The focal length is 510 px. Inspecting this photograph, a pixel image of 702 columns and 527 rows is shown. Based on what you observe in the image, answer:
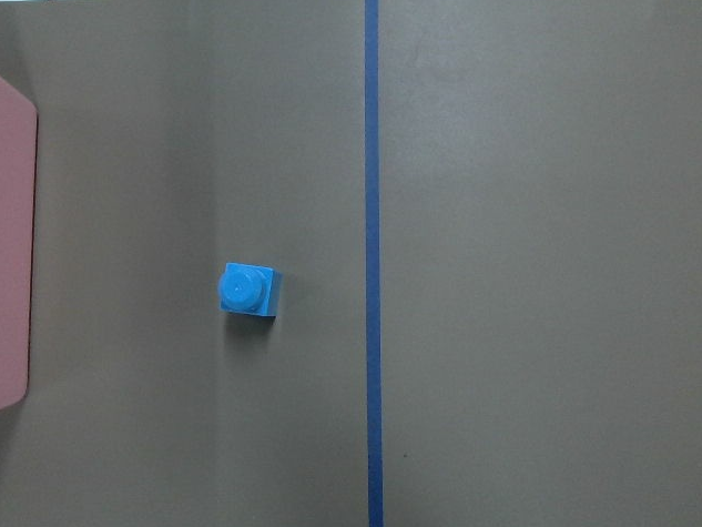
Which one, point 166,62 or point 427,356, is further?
point 166,62

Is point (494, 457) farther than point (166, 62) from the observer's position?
No

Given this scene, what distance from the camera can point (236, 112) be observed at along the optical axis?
38.1 centimetres

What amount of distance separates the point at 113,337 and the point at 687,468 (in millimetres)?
407

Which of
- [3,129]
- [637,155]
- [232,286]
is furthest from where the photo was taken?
[637,155]

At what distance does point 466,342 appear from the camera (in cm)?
35.9

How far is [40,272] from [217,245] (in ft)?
0.432

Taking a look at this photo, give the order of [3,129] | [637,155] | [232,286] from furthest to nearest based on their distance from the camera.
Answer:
[637,155]
[3,129]
[232,286]

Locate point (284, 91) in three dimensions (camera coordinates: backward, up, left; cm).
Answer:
(-38.1, 12.8, 4.9)

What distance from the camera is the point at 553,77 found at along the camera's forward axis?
37.4 centimetres

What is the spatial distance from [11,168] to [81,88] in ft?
0.268

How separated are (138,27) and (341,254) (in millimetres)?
235

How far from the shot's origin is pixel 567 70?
37.4 cm

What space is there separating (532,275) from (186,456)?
273mm

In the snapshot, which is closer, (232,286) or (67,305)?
(232,286)

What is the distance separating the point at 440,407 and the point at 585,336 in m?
0.112

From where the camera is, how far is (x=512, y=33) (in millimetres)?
379

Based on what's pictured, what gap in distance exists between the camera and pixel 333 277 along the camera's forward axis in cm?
36.6

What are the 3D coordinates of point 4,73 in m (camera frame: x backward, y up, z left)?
(-0.390, 0.145, 0.265)

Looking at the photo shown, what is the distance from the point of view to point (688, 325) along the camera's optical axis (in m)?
0.355

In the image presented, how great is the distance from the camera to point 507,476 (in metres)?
0.349

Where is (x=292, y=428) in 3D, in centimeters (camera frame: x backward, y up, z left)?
(-35.7, -11.5, 4.1)

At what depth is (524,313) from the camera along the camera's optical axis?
0.359m
